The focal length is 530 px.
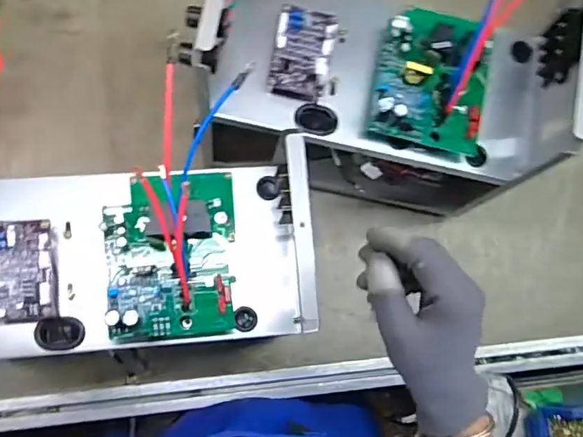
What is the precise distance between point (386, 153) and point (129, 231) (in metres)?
0.291

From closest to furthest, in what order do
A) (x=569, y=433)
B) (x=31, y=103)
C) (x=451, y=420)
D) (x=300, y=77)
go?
1. (x=451, y=420)
2. (x=300, y=77)
3. (x=569, y=433)
4. (x=31, y=103)

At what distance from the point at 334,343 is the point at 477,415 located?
338mm

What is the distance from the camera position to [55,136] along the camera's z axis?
722 millimetres

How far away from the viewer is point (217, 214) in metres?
0.525

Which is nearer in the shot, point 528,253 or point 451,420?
point 451,420

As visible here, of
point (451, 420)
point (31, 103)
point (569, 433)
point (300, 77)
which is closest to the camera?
point (451, 420)

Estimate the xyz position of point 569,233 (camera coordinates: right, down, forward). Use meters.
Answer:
(0.403, 0.026, 0.789)

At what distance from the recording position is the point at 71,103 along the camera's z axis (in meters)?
0.740

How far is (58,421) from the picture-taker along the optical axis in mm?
620

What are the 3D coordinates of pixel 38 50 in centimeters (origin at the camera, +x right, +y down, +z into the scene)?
(-35.2, -23.0, 75.1)

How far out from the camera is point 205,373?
2.288 ft

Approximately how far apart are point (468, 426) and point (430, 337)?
0.077 m

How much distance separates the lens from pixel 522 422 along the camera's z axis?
0.681 metres

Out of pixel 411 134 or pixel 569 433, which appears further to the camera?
pixel 569 433

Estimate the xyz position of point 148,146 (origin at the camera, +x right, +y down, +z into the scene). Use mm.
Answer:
(-196, -95, 733)

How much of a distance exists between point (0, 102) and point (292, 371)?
53.6cm

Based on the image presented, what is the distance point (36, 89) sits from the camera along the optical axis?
73.6cm

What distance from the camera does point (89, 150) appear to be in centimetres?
72.5

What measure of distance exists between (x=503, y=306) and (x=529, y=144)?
249 mm

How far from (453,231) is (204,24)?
0.447 meters

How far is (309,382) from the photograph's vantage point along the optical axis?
0.695 metres

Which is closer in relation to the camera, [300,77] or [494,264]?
[300,77]
